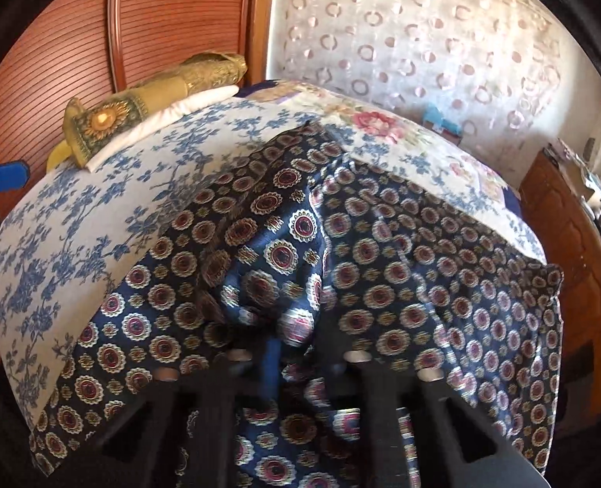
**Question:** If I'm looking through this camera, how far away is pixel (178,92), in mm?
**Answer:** 247

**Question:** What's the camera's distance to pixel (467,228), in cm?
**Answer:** 17.2

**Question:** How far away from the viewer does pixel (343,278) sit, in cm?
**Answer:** 12.5

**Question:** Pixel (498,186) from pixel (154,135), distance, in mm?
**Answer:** 1322

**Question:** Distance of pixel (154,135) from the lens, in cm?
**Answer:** 24.9

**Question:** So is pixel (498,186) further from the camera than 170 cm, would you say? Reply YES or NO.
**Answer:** NO

